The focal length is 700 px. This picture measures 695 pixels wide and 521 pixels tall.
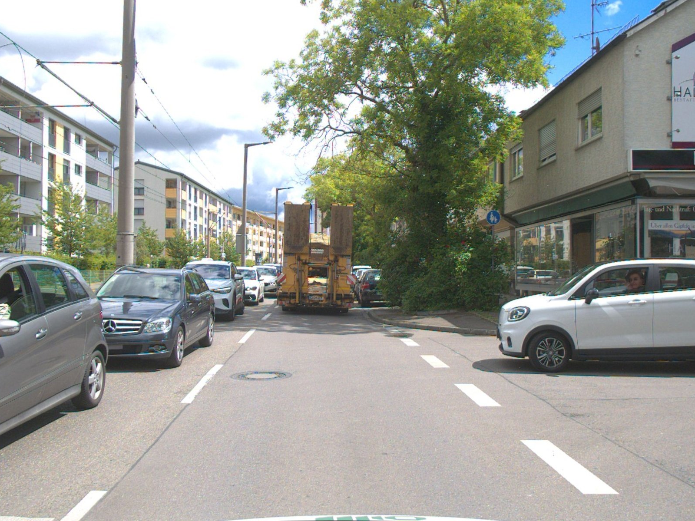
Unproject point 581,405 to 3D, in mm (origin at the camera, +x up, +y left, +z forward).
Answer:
(-1541, -2612, 7872)

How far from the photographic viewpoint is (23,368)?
5824 millimetres

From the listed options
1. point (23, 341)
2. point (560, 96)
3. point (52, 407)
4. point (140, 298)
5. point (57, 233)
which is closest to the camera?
point (23, 341)

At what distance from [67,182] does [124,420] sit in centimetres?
5951

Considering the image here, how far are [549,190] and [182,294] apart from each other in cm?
1421

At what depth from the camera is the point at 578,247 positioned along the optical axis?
22762mm

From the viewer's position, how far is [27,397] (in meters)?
5.91

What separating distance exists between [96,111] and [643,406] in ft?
57.1

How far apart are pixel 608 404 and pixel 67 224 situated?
5039cm

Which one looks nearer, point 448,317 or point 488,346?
point 488,346

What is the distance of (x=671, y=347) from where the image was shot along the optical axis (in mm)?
9921

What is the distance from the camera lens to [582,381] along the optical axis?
9.51 metres

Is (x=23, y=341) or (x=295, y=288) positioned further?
(x=295, y=288)

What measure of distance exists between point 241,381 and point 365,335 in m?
6.76

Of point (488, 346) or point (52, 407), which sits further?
point (488, 346)

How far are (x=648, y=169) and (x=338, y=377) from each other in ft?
34.5

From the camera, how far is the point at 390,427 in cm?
687

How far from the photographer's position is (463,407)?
7842mm

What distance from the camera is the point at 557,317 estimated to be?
33.4 feet

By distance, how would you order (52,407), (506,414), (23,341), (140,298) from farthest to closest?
(140,298)
(506,414)
(52,407)
(23,341)

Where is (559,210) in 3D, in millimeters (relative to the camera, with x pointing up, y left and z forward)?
(1514, -6697, 22306)

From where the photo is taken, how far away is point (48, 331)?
628 cm

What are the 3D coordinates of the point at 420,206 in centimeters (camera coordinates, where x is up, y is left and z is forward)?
(169, -242, 2320)
